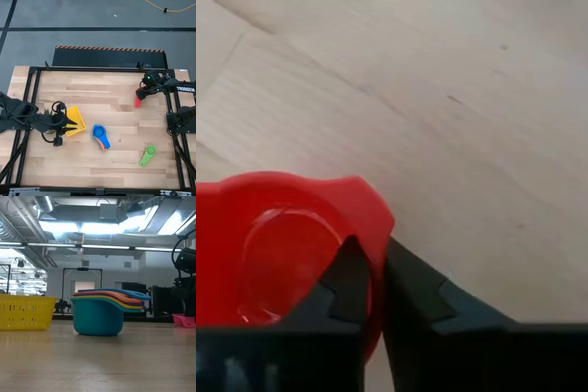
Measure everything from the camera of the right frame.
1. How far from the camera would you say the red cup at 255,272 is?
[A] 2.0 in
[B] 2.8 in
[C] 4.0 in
C
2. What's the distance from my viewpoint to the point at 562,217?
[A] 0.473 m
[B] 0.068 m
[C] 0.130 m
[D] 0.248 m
C
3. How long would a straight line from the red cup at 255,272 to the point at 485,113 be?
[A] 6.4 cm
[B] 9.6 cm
B
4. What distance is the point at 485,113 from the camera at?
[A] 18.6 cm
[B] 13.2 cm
B
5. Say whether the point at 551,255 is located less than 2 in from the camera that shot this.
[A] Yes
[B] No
B
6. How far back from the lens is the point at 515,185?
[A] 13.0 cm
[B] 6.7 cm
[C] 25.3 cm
A
